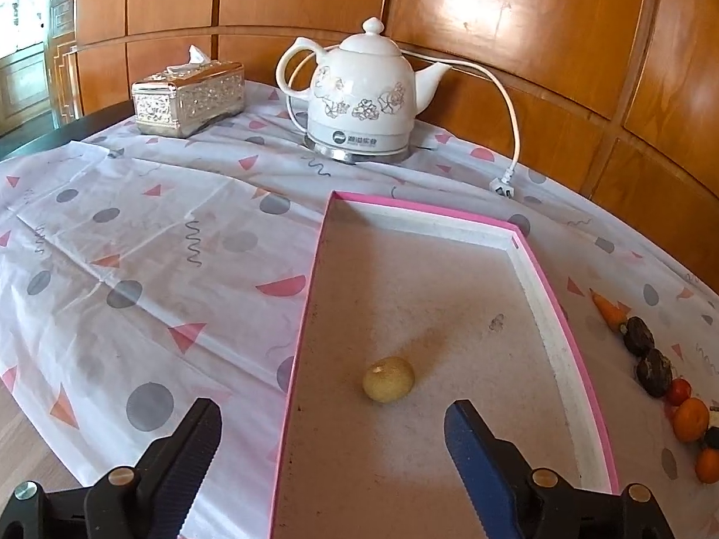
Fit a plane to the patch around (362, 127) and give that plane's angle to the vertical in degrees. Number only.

4

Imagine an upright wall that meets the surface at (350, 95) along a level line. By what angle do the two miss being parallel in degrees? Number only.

16

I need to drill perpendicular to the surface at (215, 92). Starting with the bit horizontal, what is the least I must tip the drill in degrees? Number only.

1

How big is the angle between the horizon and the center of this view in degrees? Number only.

39

